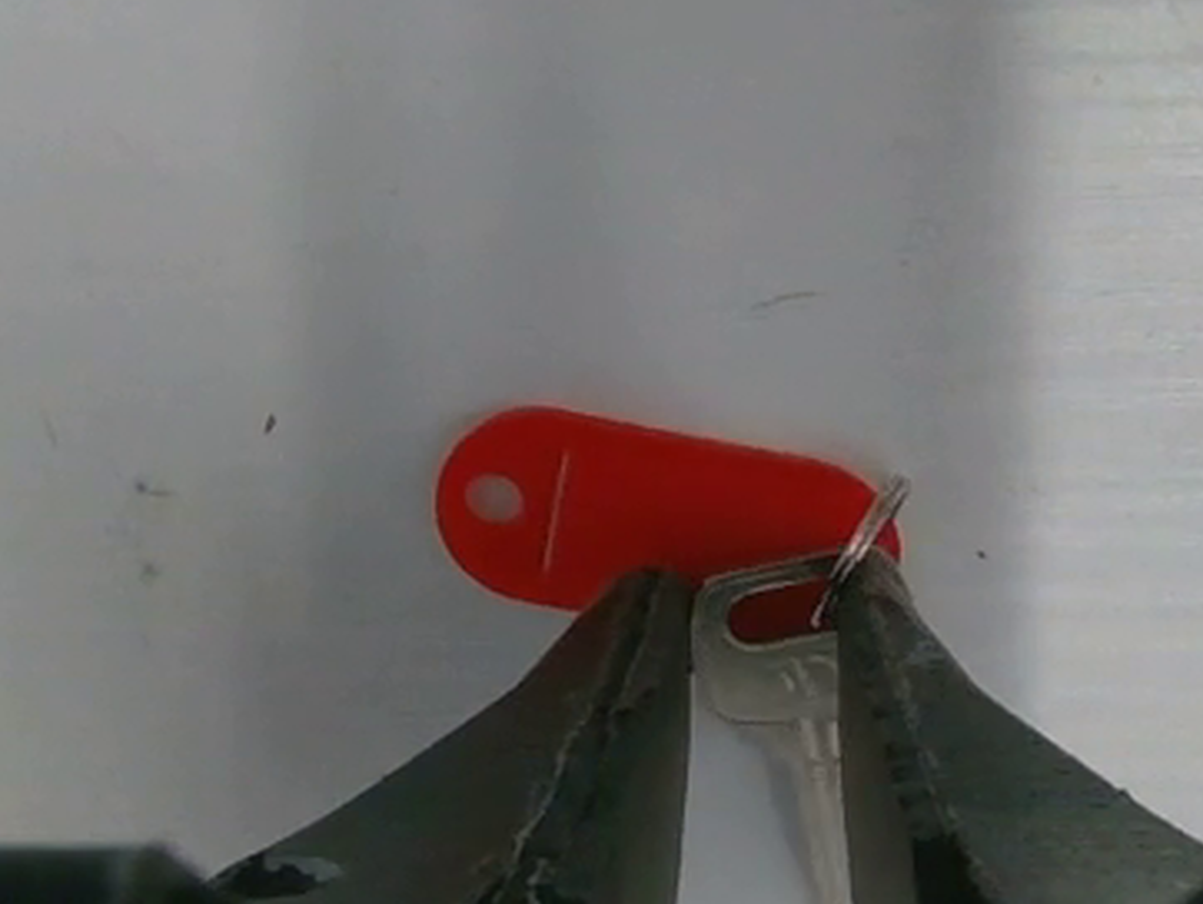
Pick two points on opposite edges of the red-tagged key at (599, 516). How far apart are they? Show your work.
Real size ≈ 3.9 cm
Endpoints: (441, 486), (803, 556)
Size in pixels = √((803 - 441)² + (556 - 486)²) = 369 px
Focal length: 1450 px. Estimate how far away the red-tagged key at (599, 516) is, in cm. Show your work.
Distance from the camera = focal length · real size / size in pixels = 1450 · 3.9 / 369 = 15.3 cm
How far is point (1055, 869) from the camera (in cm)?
7.4
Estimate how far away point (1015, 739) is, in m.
0.10
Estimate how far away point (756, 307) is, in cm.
14.6
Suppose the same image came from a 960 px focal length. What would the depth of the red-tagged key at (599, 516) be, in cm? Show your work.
Distance from the camera = focal length · real size / size in pixels = 960 · 3.9 / 369 = 10.1 cm
